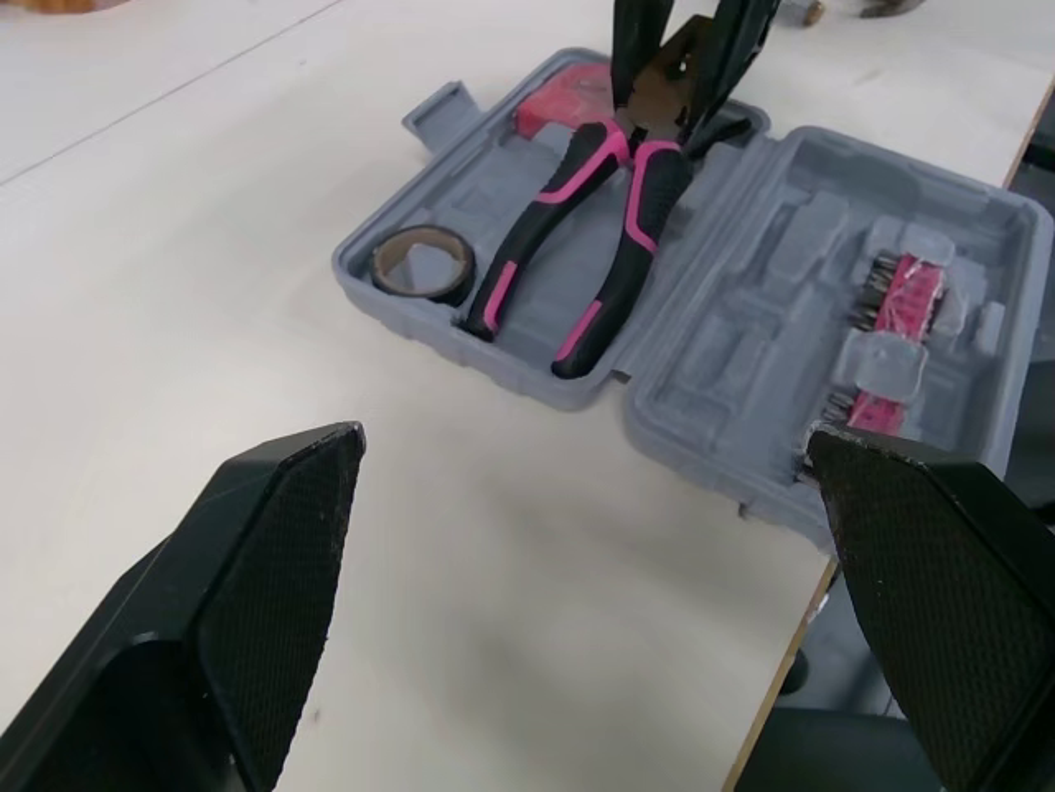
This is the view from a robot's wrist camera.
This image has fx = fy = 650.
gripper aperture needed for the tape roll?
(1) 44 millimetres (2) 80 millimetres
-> (1)
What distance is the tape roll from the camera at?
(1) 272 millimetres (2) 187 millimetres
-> (1)
